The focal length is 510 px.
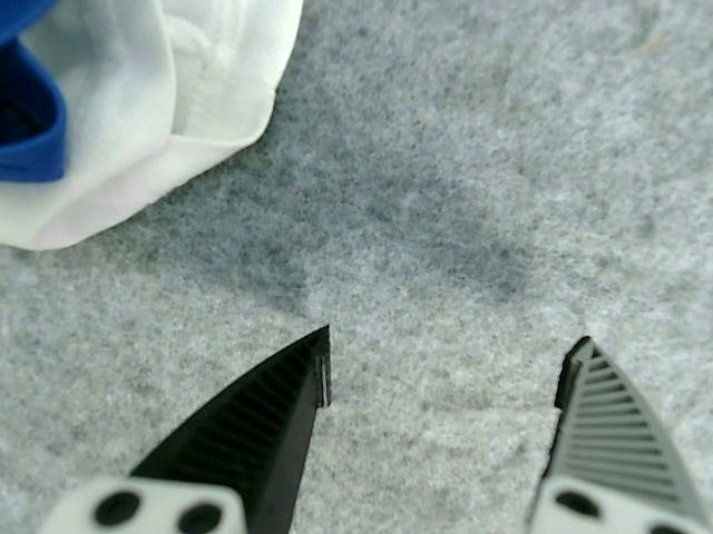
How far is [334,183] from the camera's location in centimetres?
11.5

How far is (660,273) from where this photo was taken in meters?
0.123

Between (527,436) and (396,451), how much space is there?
3.7 centimetres

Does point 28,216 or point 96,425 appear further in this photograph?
point 96,425

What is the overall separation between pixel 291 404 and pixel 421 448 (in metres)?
0.059

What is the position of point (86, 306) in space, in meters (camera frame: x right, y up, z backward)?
(-0.065, -0.011, -0.128)

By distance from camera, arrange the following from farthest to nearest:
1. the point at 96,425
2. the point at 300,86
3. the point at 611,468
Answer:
the point at 96,425
the point at 300,86
the point at 611,468

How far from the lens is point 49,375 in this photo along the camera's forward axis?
0.136 meters

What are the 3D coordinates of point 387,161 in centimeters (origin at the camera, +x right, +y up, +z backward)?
(0.9, 2.3, -11.3)

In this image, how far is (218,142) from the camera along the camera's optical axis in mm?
104

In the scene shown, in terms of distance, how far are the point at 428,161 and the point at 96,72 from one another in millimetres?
69

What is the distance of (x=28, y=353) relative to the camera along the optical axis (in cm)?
13.3

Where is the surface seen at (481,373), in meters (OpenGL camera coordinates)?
(0.036, -0.030, -0.135)

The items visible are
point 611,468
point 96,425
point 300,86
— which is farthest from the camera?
point 96,425

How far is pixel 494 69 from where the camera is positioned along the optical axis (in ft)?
0.349

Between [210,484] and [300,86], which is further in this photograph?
[300,86]

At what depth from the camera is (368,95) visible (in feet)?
0.353

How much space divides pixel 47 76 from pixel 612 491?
0.349ft

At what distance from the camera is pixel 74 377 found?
136 mm

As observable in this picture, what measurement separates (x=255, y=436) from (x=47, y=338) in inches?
2.89

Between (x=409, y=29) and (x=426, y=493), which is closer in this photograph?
(x=409, y=29)

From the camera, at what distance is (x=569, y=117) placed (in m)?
0.110

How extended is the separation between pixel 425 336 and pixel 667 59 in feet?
0.268
